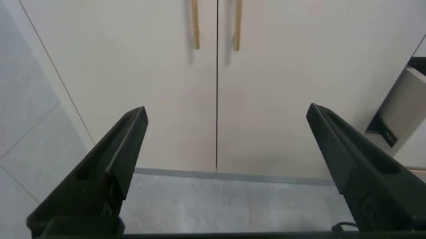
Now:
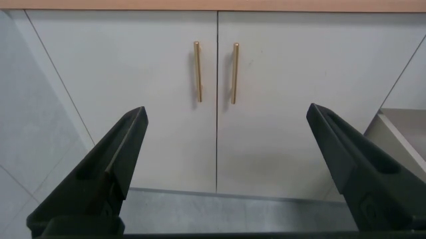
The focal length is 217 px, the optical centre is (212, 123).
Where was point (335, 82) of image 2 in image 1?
[358, 23]
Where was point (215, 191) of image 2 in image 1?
[215, 170]
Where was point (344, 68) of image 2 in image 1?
[370, 2]
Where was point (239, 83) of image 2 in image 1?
[243, 26]
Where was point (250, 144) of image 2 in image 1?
[255, 109]
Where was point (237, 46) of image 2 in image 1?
out of view
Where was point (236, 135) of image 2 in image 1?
[239, 98]
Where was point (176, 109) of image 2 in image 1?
[169, 64]
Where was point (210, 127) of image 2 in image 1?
[210, 88]
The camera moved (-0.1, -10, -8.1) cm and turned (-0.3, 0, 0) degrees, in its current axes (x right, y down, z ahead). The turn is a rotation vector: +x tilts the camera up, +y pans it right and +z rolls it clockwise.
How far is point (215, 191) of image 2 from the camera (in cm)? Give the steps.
In image 1: (215, 170)
Lens distortion: small
Corrected for the turn = (215, 170) rotated by (0.3, 0, 0) degrees = (215, 169)
Shift in y = 169 - 191 = -22 px
Pixels from centre = 169 - 123 = 46 px
Depth = (focal length · move down - pixels from centre · move ahead) / shift = (217 · (-10) - 46 · (-8.1)) / (-22) = (-2170 - (-372.6)) / (-22) = -1797.4 / (-22) = 81.7 cm
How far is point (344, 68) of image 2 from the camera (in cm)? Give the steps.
In image 1: (370, 2)
Lens distortion: too large to triangulate
Estimated depth ≈ 45.7 cm
